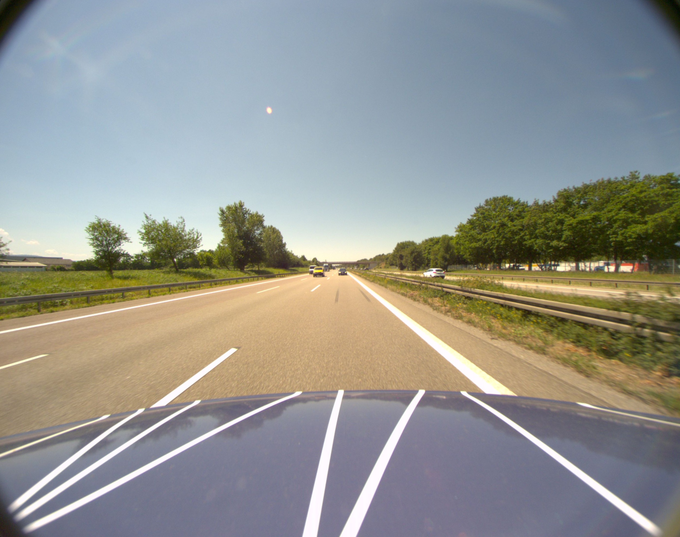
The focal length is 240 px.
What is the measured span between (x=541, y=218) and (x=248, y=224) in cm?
5798

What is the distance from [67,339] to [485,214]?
229 ft

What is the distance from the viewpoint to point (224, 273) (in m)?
35.7

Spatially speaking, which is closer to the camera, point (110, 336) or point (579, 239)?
point (110, 336)

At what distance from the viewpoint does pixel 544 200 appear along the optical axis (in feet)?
143

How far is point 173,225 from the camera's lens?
3046 cm

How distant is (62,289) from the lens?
1410 centimetres

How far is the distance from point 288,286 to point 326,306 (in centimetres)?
1337

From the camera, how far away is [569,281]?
946 inches

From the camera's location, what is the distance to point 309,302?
1175 cm

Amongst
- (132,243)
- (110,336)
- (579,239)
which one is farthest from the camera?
(579,239)

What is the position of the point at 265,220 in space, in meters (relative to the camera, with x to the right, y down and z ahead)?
(-17.55, -11.75, 55.22)

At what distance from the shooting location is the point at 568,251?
4273 cm

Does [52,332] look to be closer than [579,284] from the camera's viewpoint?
Yes

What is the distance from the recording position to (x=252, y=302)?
41.0 ft

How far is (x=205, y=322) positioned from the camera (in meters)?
7.91

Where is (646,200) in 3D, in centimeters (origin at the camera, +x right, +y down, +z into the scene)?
(3969, -909, 3102)

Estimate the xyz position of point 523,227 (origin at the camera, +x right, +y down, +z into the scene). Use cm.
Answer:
(3472, -841, 4561)

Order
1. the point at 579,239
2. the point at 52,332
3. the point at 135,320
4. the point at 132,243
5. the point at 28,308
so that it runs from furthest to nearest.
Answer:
the point at 579,239 > the point at 132,243 > the point at 28,308 > the point at 135,320 > the point at 52,332

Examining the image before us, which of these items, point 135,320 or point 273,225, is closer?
point 135,320

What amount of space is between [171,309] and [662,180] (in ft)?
175

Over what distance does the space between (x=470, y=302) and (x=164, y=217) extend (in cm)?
3259

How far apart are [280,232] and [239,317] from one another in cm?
7204
